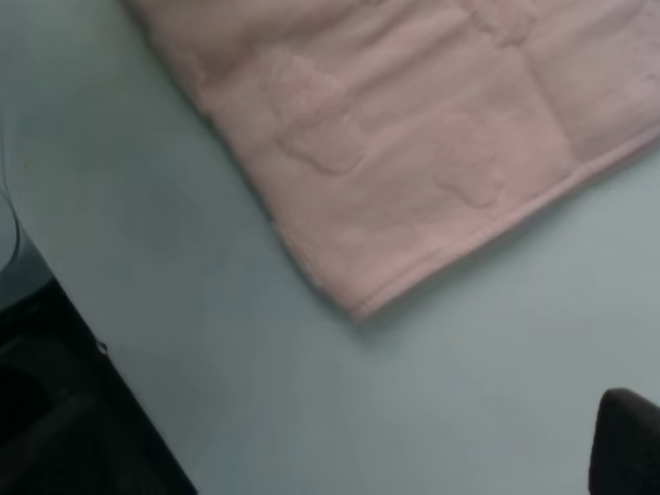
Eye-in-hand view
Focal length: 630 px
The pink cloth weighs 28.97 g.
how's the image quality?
Dim and a bit blurry
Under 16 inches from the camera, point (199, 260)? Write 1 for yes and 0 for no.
1
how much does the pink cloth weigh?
The pink cloth weighs 28.97 g.
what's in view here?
Pink cloth, pale tabletop, dark objects at the edges
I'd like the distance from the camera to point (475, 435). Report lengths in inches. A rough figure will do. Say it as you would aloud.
twelve inches
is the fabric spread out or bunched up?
It's lying mostly flat, with some slight wrinkles.
